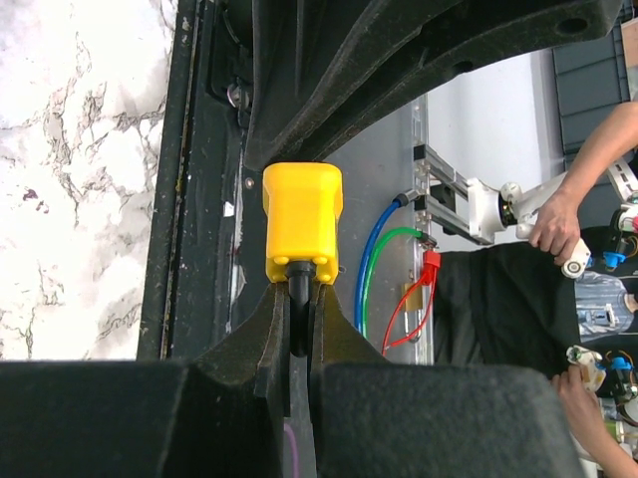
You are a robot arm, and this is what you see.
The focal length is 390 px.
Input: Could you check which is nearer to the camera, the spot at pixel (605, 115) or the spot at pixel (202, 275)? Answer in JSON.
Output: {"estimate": "spot at pixel (202, 275)"}
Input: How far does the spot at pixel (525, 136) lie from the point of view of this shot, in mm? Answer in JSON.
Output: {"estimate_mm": 2101}
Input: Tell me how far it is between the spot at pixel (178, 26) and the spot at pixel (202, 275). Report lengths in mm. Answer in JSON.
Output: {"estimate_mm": 254}
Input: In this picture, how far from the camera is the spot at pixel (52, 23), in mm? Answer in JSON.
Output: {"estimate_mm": 301}
